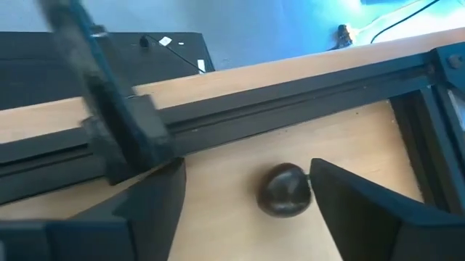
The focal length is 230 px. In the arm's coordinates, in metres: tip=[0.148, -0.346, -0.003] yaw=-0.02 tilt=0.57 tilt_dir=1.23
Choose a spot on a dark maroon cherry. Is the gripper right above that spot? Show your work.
Dark maroon cherry: pixel (285, 192)
Spot straight below the gripper: (249, 169)
Error right in the image: about 0.011 m
Error up in the image: about -0.010 m
Image right, in the arm's axes = (cos(yaw), sin(yaw)) = (cos(-0.02), sin(-0.02)) = (1.000, -0.020)
Image up, in the arm's axes = (-sin(yaw), cos(yaw)) = (0.020, 1.000)
Move = error right * image right + error up * image up = 0.011 * (1.000, -0.020) + (-0.010) * (0.020, 1.000) = (0.011, -0.010) m
Goal = tip + move = (0.148, -0.346) + (0.011, -0.010) = (0.159, -0.356) m
Length of the move = sqrt(0.011^2 + (-0.010)^2) = 0.015 m
Lined up (within 0.02 m)? 0.015 < 0.02, so yes
